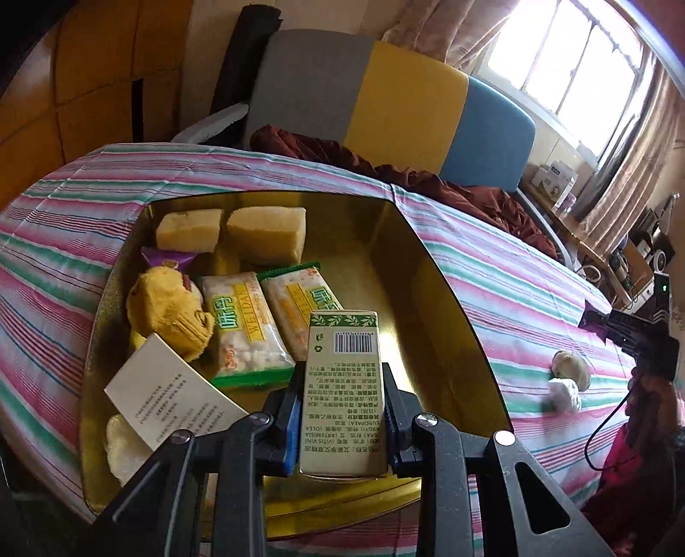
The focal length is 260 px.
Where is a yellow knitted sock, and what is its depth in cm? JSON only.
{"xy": [169, 309], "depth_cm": 13.7}
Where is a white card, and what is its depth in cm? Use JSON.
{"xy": [171, 399], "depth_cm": 10.6}
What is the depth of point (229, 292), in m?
0.193
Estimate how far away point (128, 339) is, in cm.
16.3
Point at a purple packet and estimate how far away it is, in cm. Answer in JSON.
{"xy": [167, 259], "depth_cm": 18.0}
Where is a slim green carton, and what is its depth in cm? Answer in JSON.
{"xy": [343, 386], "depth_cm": 9.5}
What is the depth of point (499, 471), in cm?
5.0
